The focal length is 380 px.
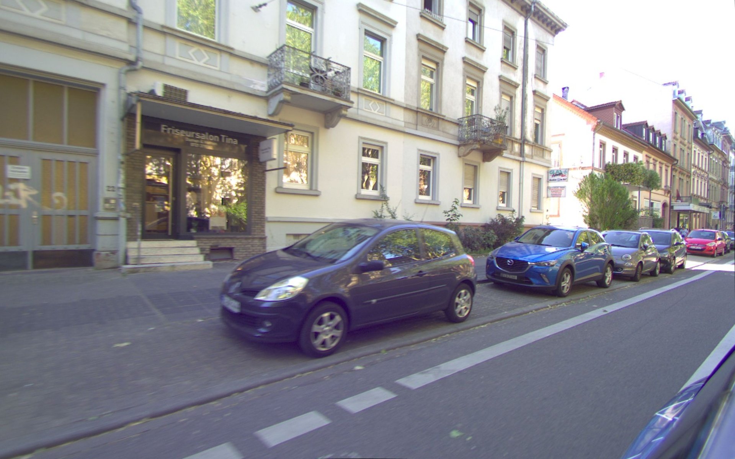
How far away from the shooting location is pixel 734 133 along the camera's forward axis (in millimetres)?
62519

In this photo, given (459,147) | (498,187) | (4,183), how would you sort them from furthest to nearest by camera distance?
(498,187), (459,147), (4,183)

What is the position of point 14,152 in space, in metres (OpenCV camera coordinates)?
(-6.71, -1.35, 7.32)

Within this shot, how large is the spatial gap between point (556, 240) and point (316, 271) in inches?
277

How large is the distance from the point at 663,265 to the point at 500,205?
22.0 ft

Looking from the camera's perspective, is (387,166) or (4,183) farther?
(387,166)

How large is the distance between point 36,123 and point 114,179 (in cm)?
163

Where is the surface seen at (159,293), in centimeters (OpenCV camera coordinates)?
(-330, 108, 618)

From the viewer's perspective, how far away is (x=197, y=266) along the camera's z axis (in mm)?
8521

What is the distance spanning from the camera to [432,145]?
1501 cm

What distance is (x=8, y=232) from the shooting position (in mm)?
7310

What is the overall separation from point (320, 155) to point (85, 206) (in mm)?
6070

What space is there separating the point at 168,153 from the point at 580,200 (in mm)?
26087

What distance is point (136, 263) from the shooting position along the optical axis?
26.0 feet

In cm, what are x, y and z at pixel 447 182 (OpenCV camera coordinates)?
(351, -170, 1570)

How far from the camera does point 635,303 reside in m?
7.73

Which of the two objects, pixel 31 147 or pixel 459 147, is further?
pixel 459 147

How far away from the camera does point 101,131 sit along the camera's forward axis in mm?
7994

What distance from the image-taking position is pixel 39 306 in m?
5.19

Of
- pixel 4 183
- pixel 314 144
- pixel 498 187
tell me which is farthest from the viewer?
pixel 498 187

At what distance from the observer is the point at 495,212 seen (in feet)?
59.2

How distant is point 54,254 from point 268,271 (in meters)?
6.28

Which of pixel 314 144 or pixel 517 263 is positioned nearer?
pixel 517 263
